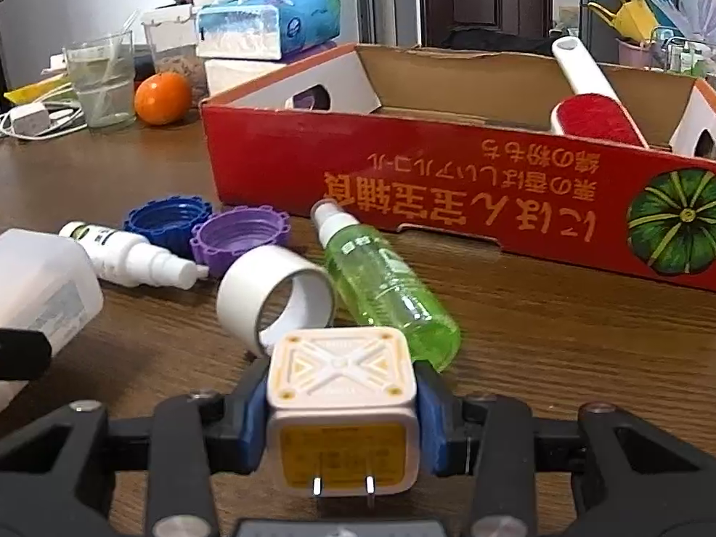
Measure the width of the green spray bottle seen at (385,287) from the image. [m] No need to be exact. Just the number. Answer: 0.03
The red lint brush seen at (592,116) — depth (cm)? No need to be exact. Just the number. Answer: 32
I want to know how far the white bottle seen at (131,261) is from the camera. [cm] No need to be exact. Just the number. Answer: 26
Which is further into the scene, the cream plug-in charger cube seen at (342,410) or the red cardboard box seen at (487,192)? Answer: red cardboard box
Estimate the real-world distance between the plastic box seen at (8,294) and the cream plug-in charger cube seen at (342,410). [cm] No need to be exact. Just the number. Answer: 14
